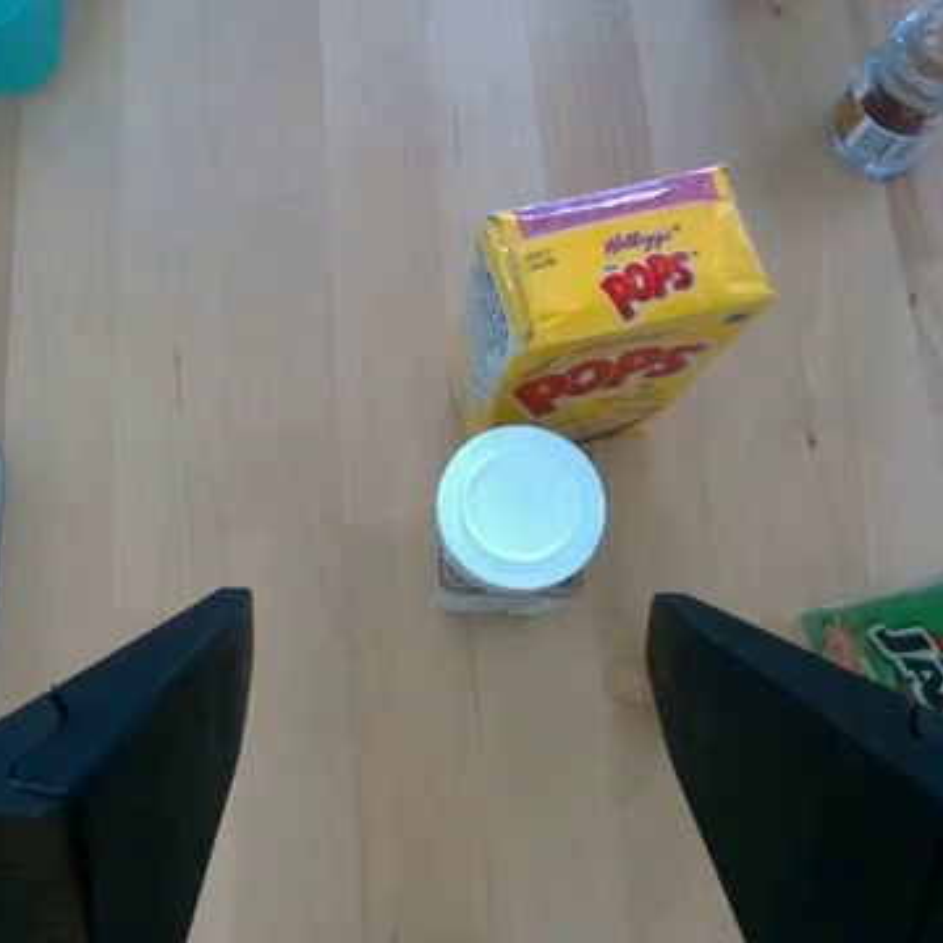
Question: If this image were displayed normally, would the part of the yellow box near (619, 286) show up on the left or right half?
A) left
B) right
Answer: B

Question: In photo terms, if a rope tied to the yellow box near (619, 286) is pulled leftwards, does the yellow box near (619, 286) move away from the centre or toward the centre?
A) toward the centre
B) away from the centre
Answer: A

